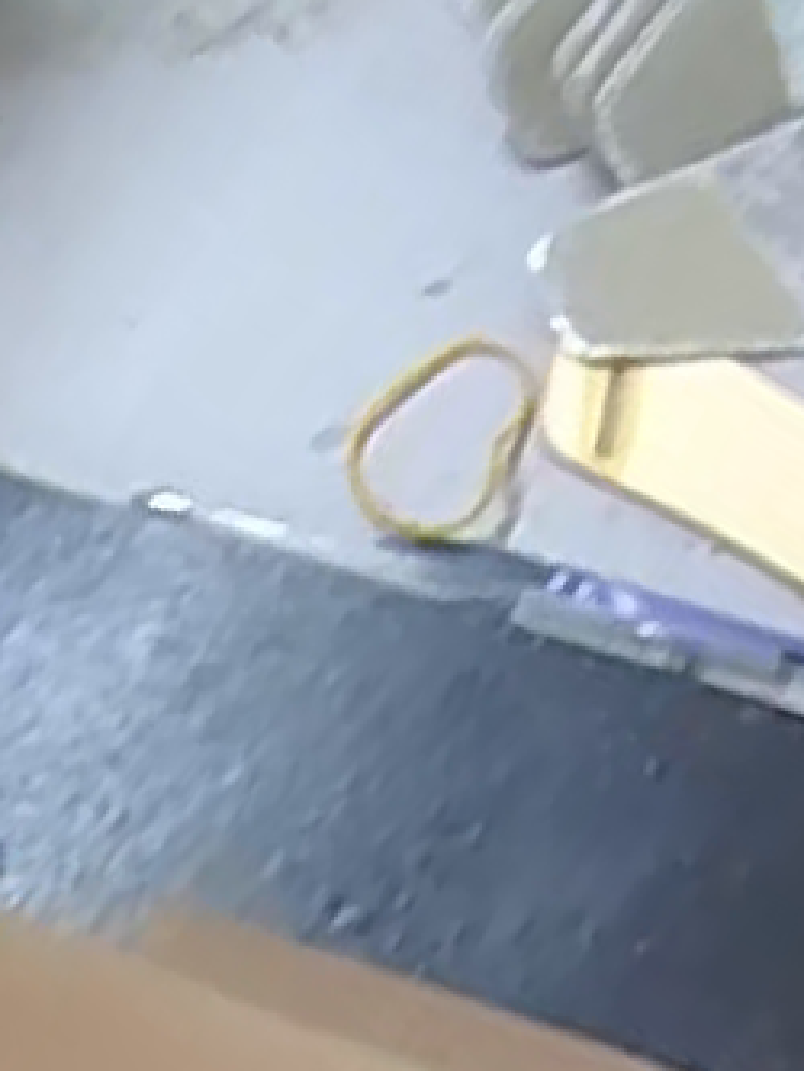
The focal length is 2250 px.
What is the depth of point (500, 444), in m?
0.451
